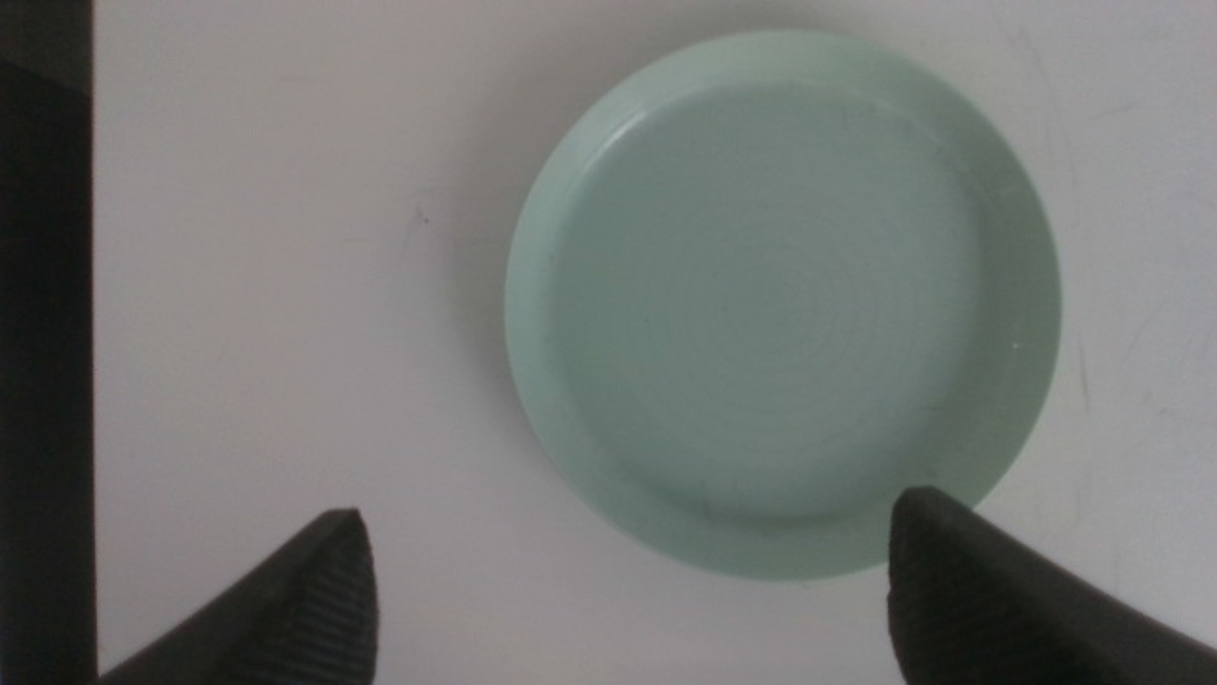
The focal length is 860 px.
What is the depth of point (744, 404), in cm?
29.3
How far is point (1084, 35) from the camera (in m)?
0.292
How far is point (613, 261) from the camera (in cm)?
29.8
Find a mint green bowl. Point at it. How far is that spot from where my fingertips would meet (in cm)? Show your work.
Where the fingertips would meet: at (644, 553), depth ≈ 11.9 cm
Mint green bowl: at (784, 282), depth ≈ 29.3 cm
Forward = object depth - fingertip depth = 29.3 - 11.9 = 17.4 cm
Right of the fingertips ≈ 5.3 cm
Down from the fingertips ≈ -5.1 cm
Total distance = √(forward² + right² + down²) = √(17.4² + 5.3² + (-5.1)²) = 18.9 cm
